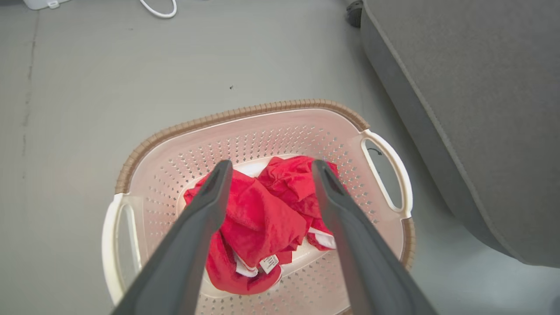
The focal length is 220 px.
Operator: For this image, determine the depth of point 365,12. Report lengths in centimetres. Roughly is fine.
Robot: 42
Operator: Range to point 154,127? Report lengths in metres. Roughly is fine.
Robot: 0.37
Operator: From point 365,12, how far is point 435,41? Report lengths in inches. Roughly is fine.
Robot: 7
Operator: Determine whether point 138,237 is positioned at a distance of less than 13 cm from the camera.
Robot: no
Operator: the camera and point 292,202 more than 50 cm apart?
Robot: no
